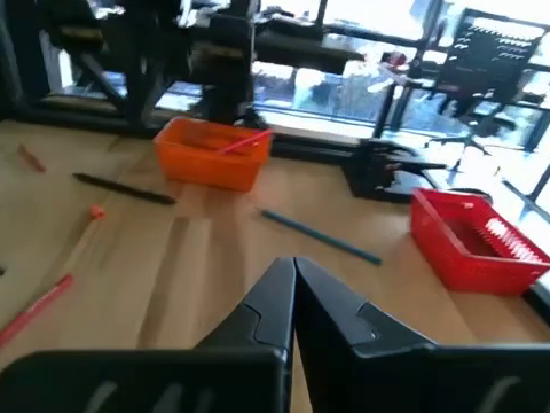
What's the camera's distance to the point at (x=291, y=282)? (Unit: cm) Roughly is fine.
Around 9 cm.
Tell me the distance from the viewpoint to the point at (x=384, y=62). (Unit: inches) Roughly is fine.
Depth: 98 in.
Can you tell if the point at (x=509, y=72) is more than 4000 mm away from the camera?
no
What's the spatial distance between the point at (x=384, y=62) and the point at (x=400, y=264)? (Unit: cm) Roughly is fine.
~236 cm
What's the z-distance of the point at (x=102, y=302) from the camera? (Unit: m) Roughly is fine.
Estimated at 0.31 m.
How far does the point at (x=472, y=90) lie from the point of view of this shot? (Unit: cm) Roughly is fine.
It's roughly 216 cm from the lens.
